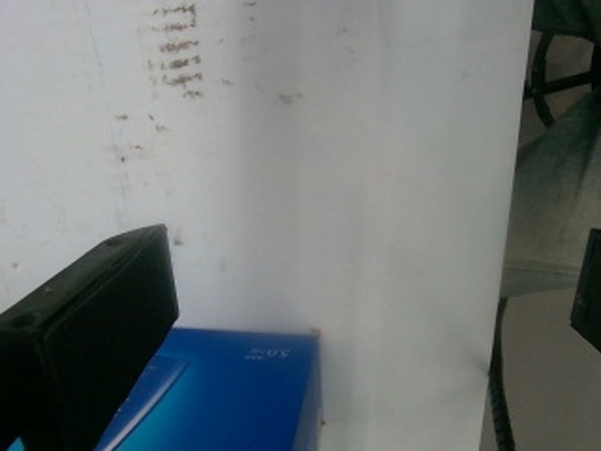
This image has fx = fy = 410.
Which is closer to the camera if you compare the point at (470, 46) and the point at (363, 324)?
point at (470, 46)

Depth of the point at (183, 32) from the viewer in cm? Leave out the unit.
28.9

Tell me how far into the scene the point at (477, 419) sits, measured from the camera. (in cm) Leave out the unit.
34.1

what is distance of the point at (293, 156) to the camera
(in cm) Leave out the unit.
30.2

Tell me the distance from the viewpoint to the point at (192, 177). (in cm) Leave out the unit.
32.1

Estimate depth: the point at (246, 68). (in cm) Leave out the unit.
28.9

